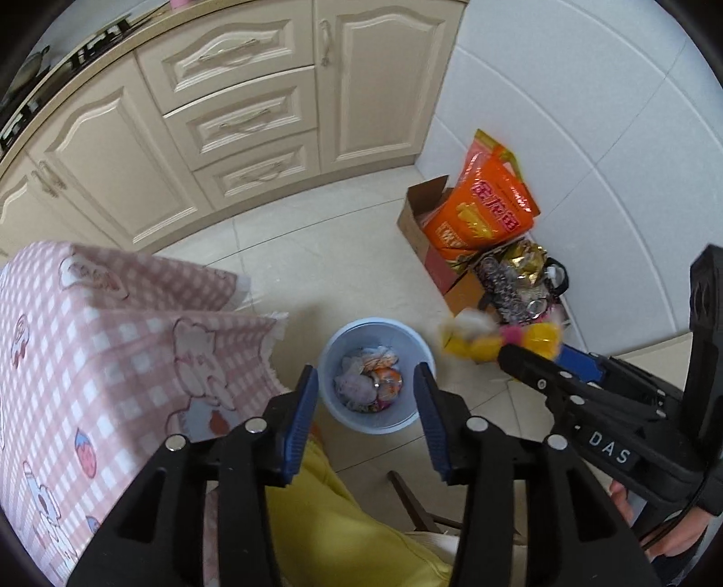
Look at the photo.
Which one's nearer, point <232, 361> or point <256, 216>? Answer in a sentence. Comparing point <232, 361> and point <256, 216>, the smaller distance from the camera belongs to point <232, 361>.
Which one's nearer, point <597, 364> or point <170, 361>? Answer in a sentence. Comparing point <597, 364> and point <170, 361>, the smaller distance from the camera belongs to point <597, 364>.
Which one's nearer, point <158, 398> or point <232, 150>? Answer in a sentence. Comparing point <158, 398> and point <232, 150>, the smaller distance from the camera belongs to point <158, 398>.
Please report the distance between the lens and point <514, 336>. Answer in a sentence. The camera sees point <514, 336> at a depth of 161 millimeters.
